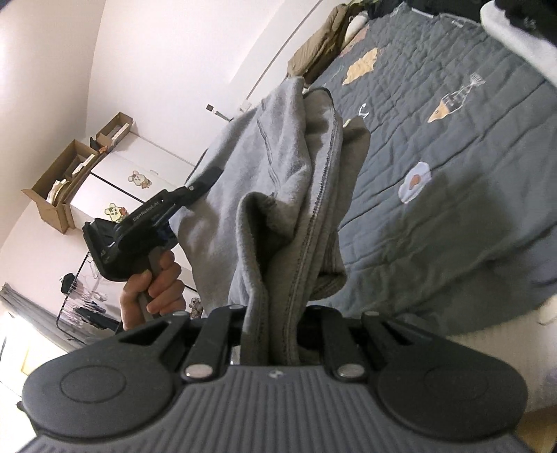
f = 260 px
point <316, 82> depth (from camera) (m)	1.32
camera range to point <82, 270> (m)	2.04
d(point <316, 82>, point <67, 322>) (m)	2.79
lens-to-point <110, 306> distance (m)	2.06
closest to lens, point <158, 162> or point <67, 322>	point <67, 322>
